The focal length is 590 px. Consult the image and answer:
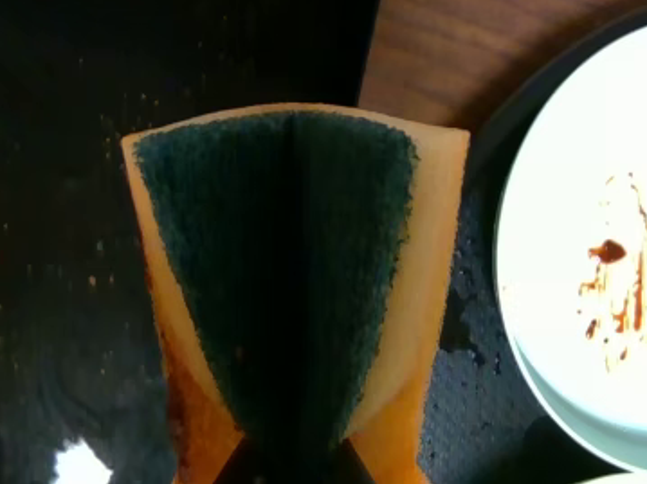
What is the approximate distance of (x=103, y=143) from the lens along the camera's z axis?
0.706 feet

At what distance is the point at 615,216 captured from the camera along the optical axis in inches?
9.81

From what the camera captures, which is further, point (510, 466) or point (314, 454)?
point (510, 466)

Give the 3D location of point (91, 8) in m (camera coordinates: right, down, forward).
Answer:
(-0.086, -0.087, 0.214)

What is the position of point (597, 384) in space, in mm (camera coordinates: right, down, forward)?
(116, 61, 252)

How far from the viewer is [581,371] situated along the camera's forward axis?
25.1 cm

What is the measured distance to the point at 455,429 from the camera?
243 mm

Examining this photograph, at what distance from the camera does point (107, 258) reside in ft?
0.709

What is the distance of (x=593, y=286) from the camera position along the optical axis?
0.819 feet

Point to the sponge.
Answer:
(289,258)

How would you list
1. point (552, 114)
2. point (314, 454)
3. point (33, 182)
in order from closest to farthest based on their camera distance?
1. point (314, 454)
2. point (33, 182)
3. point (552, 114)

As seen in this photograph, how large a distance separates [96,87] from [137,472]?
0.483ft

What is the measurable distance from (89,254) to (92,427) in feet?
0.216

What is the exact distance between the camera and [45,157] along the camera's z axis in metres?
0.211

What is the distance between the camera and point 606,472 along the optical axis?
0.256m

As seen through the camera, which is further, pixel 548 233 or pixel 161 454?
pixel 548 233

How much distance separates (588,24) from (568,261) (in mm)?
100

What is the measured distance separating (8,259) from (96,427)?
0.071 m
